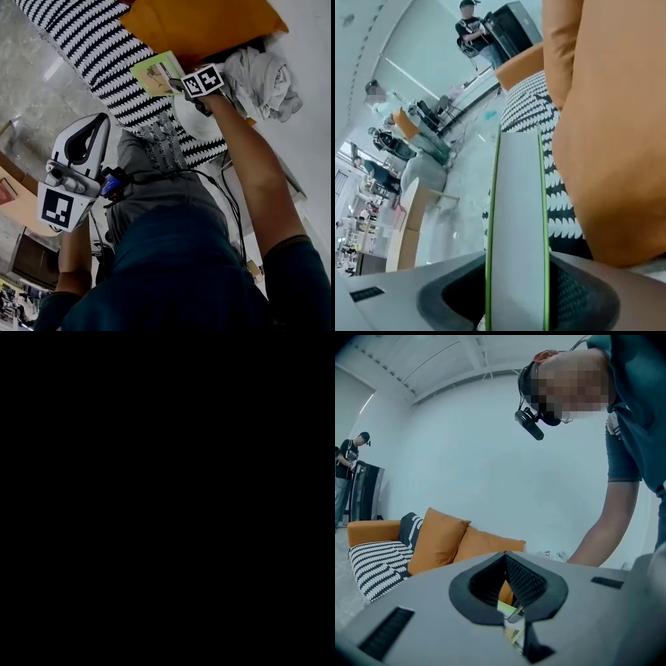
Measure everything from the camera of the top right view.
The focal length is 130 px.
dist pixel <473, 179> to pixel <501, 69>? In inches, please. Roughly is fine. Estimated: 41 inches.
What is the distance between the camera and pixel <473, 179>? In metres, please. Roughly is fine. I'd say 1.44 metres.
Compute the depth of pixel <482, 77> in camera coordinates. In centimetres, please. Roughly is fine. Around 260 centimetres.
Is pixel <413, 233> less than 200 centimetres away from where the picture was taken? yes
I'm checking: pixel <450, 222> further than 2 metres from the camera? no
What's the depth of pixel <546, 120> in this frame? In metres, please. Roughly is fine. Around 0.50 metres.
